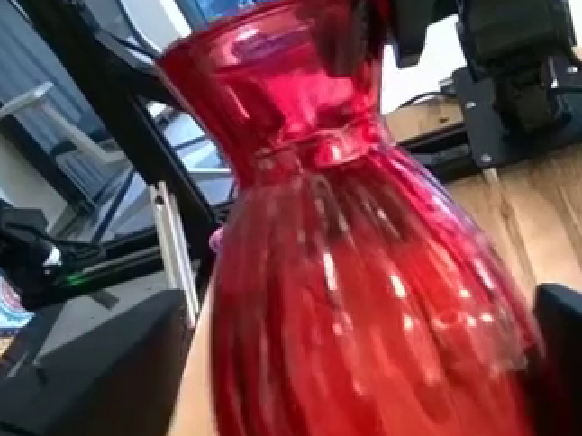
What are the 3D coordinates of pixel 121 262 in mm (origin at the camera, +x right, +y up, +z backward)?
(-208, -54, -725)

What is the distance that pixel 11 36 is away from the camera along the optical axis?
2.968 meters

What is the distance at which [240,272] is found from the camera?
0.077 metres

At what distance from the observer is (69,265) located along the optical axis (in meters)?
0.758

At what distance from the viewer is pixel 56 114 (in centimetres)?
223.6

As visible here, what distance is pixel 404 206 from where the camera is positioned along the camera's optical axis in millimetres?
76

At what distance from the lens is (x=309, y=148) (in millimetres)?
80

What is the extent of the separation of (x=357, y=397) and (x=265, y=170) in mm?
32

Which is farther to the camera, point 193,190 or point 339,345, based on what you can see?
point 193,190

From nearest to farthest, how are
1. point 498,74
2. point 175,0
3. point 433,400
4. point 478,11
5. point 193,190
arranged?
point 433,400 → point 478,11 → point 498,74 → point 193,190 → point 175,0

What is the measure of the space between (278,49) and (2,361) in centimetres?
241.5

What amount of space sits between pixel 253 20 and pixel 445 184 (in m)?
0.525

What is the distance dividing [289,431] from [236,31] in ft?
0.166

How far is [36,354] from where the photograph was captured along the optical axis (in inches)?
89.75

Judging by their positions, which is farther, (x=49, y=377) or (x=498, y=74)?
(x=498, y=74)

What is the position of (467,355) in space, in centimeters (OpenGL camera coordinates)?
(2.1, -1.6, -6.9)

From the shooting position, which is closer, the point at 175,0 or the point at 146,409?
the point at 146,409

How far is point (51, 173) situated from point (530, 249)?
9.461ft

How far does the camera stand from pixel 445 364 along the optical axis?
69mm

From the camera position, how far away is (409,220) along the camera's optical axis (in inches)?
2.95

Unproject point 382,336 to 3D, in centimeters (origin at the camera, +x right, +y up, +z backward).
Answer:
(1.1, -1.4, -6.9)

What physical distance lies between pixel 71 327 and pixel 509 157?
2127 millimetres

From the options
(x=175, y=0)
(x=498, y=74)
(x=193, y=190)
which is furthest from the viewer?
(x=175, y=0)
